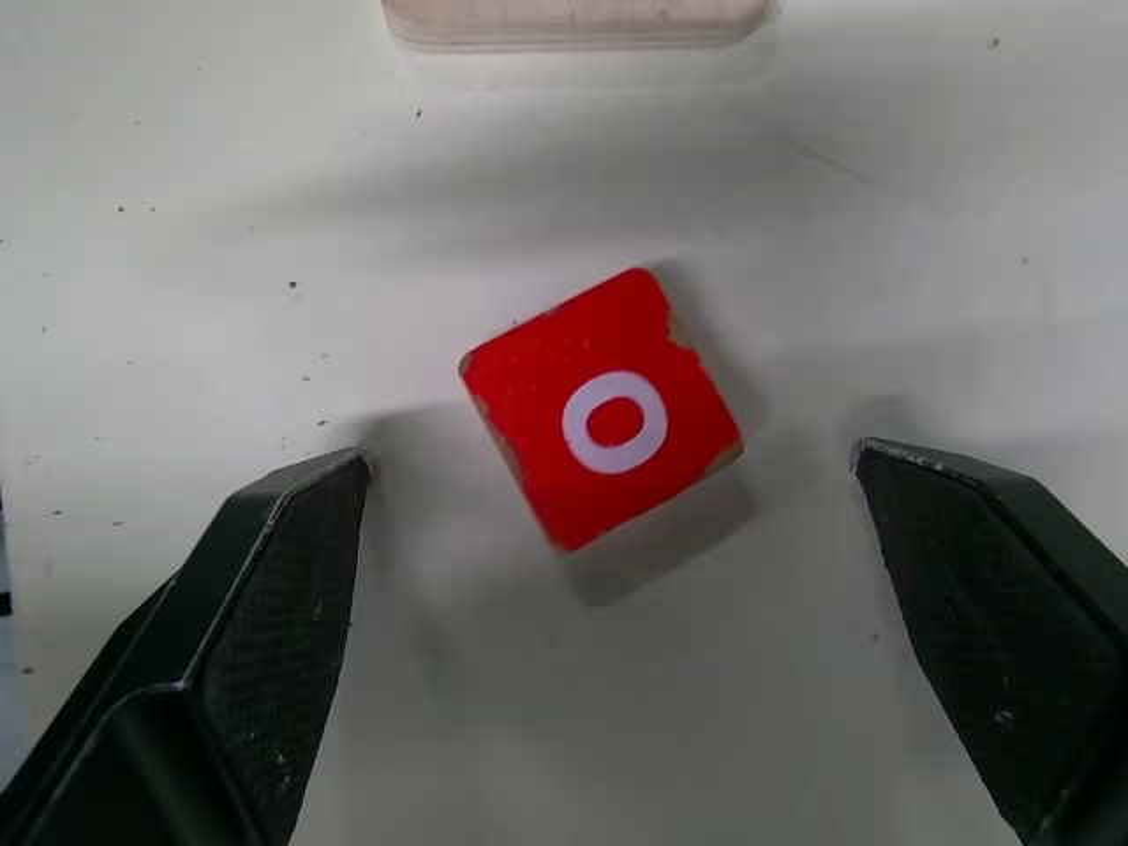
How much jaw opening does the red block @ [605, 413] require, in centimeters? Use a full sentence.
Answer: The real width of the red block @ [605, 413] is roughly 3.1 cm.
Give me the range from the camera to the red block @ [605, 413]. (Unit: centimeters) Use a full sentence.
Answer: The camera is separated from the red block @ [605, 413] by 9.9 cm.
